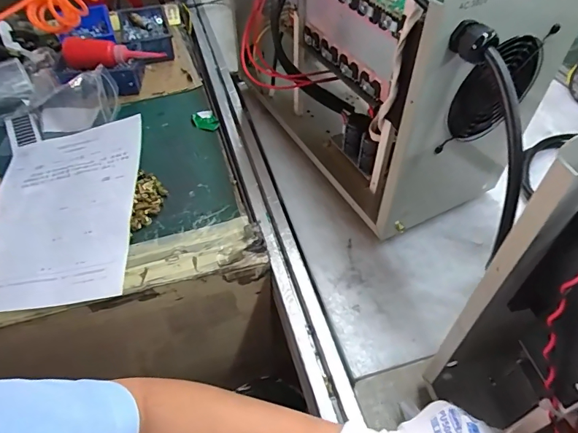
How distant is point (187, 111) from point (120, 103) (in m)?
0.136

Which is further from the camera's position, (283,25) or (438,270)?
(283,25)

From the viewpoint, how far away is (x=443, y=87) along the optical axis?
37.5cm

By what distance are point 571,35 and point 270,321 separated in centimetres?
51.0

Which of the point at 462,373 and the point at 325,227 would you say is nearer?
the point at 462,373

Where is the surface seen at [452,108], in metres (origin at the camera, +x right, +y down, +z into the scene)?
(0.159, -0.105, 0.400)

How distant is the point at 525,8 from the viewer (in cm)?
35.2

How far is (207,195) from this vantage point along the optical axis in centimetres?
57.6

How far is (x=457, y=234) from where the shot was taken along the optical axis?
54.9cm

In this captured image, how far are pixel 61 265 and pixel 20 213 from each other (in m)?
0.142

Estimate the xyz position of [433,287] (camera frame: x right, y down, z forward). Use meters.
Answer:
(0.178, 0.087, 0.505)

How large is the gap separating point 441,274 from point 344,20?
38.8 centimetres

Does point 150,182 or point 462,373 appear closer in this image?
point 462,373

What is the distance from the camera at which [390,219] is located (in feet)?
1.677

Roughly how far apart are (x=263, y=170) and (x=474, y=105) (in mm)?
328

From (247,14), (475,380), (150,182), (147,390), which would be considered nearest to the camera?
(147,390)

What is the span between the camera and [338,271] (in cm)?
51.3

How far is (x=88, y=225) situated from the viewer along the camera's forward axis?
1.732 feet

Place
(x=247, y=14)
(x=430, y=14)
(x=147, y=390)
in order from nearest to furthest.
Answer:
(x=430, y=14), (x=147, y=390), (x=247, y=14)

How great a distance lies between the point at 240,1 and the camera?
703mm

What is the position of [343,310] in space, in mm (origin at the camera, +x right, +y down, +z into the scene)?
(63, 109, 478)

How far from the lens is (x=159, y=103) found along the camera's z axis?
2.443 feet

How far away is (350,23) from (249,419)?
1.790ft
